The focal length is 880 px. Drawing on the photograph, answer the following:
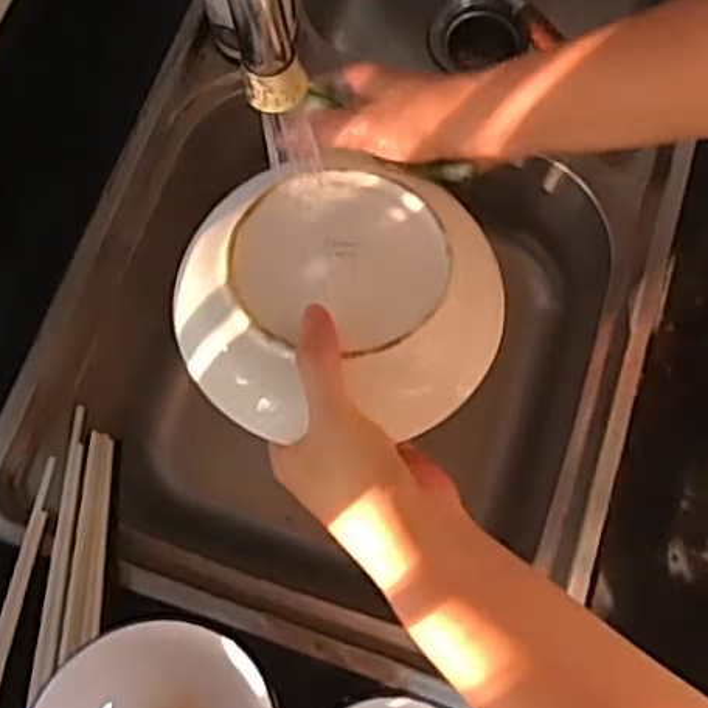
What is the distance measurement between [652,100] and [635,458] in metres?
0.32

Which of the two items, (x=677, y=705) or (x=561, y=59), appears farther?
(x=561, y=59)

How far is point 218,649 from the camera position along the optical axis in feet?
1.60

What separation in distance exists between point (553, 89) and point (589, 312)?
345 millimetres

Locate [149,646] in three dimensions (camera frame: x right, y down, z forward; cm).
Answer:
(-10.6, 15.0, 49.0)

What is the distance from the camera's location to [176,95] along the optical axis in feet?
2.17

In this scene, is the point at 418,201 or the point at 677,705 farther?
the point at 418,201

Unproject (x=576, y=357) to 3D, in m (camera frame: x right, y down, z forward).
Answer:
(0.191, 0.000, 0.754)

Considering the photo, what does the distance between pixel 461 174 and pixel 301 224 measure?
9.4cm

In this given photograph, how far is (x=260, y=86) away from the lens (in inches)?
14.55

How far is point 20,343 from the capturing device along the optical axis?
77.9 cm

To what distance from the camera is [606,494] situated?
56.9cm

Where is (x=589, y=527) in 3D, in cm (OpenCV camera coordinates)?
(14.7, 10.4, 56.2)

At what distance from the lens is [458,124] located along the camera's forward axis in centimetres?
45.8

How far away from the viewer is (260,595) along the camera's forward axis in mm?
590

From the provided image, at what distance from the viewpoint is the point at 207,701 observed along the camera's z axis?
1.601 feet

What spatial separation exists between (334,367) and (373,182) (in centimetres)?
11.8

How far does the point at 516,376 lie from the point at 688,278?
189 mm

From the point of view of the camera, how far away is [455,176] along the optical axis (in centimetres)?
48.3

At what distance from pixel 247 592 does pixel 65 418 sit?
17.7 centimetres
